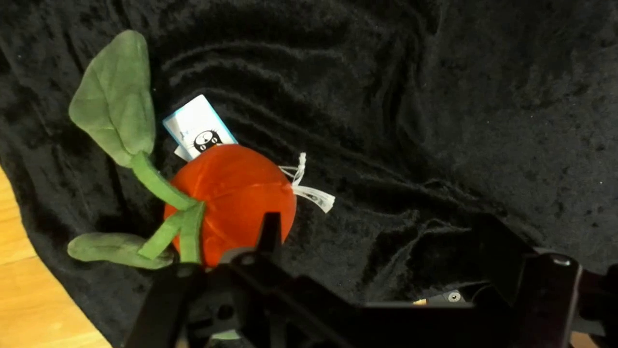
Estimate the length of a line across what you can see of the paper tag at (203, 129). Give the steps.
Real size ~ 3.3 cm
Edges: (180, 146), (219, 118)
Size in pixels = sqrt((219 - 180)**2 + (146 - 118)**2) = 48 px
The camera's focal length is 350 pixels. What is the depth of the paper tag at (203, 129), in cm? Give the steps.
Depth = focal length * real size / size in pixels = 350 * 3.3 / 48 = 24.1 cm
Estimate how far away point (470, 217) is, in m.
0.251
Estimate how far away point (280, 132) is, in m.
0.236
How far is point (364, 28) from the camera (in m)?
0.216
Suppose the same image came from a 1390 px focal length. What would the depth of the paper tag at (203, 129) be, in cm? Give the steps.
Depth = focal length * real size / size in pixels = 1390 * 3.3 / 48 = 95.6 cm
